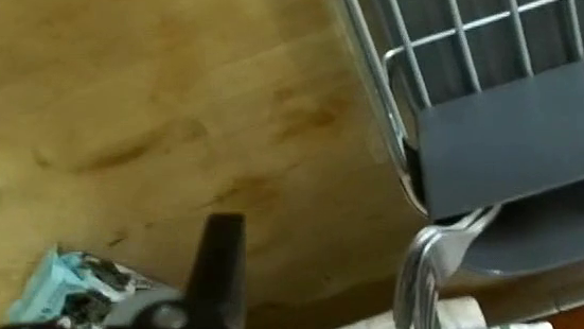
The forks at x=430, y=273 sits 369 millimetres from the camera.
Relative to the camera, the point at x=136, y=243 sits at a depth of 597 millimetres.
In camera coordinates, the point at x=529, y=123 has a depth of 411 millimetres.
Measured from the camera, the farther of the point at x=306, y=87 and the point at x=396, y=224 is the point at x=396, y=224.
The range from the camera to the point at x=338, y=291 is 636 millimetres.
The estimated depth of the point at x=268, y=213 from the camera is 581 millimetres.
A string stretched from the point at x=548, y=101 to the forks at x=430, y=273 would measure 124 millimetres.
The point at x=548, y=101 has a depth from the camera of 420 millimetres.
